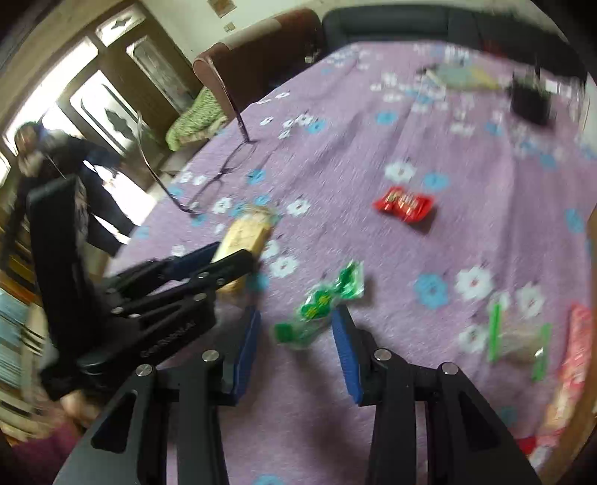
Query: Is the point at (193, 212) more than 50 cm from where the picture was taken? True or false?
Result: false
Query: What's the depth to the point at (343, 318)? [cm]
Result: approx. 10.6 cm
Query: At what distance from the camera does the point at (491, 287) appear? [cm]
Result: approx. 10.4 cm
Query: Give me the range from the camera to the point at (176, 77). [cm]
Result: approx. 208.6 cm
Query: Looking at this photo, would you say the point at (231, 206) is nearer to the camera than the point at (240, 249)? True or false?
Result: false
Query: What is the depth value of the point at (409, 269)? [cm]
Result: approx. 13.7 cm
Query: Could you tell me how far apart the point at (491, 287) and the point at (343, 318) really are? [cm]
Result: approx. 10.1 cm
